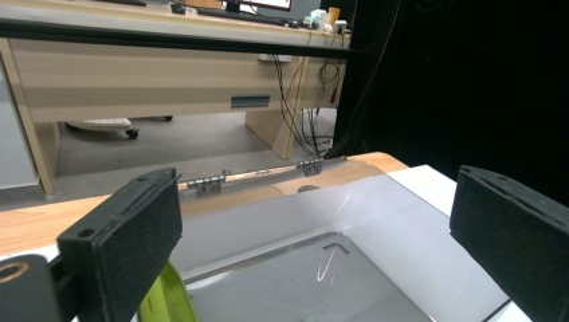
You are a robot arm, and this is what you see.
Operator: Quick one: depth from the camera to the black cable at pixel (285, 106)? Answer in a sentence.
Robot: The depth of the black cable at pixel (285, 106) is 159.1 centimetres.
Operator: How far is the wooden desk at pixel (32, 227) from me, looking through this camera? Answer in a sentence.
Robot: From the look of it, the wooden desk at pixel (32, 227) is 31.1 centimetres from the camera.
